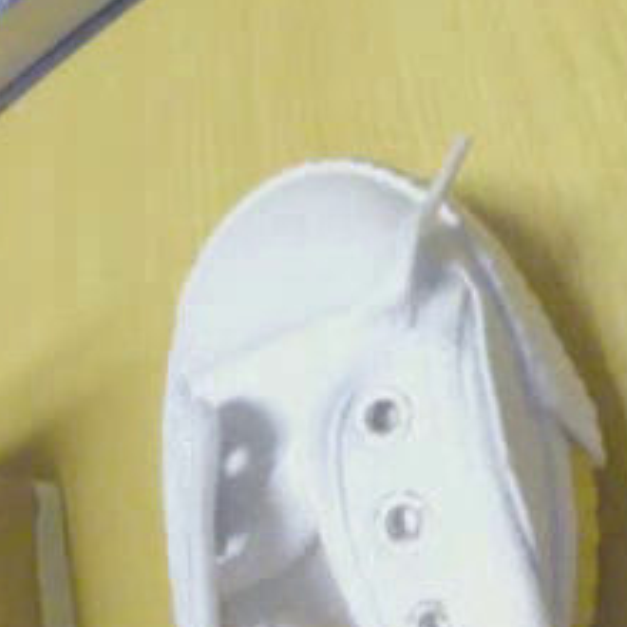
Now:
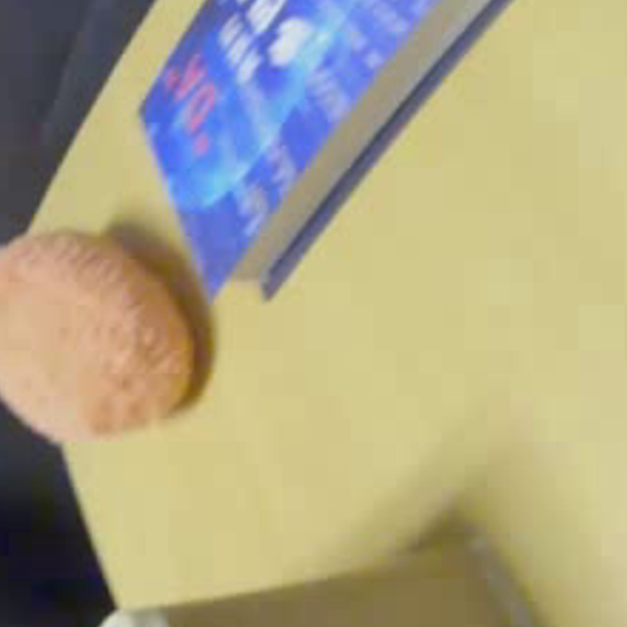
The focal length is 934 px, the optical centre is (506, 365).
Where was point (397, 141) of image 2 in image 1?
out of view
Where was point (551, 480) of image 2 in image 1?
[144, 431]
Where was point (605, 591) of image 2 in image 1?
[149, 604]
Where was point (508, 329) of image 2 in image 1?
[181, 217]
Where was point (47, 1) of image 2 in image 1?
out of view
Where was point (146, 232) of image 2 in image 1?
out of view
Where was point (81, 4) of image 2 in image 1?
out of view
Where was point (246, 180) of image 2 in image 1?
out of view
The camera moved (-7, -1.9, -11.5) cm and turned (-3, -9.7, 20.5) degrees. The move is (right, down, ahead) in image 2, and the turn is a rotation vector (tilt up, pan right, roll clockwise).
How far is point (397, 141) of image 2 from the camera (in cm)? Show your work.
Match in image 1: out of view, so can't triangulate
Depth ≈ 43.1 cm
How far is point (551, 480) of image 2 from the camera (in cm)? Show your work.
Match in image 1: (144, 431)
Lens distortion: too large to triangulate
Depth ≈ 39.5 cm
